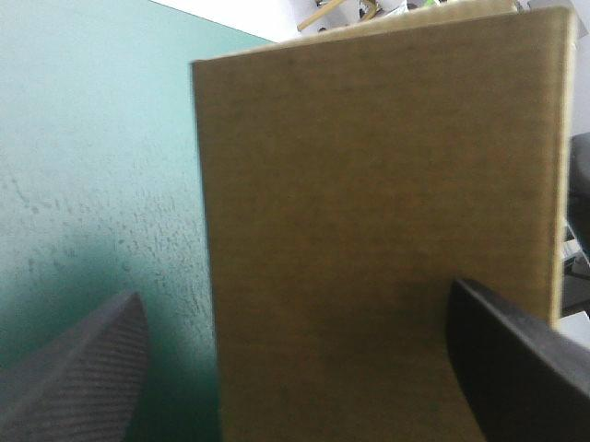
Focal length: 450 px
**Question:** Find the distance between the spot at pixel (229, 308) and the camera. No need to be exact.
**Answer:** Approx. 0.14m.

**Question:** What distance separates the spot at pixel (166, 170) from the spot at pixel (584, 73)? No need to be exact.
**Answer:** Approx. 2.74m.

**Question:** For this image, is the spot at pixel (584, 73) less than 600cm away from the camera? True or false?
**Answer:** True.

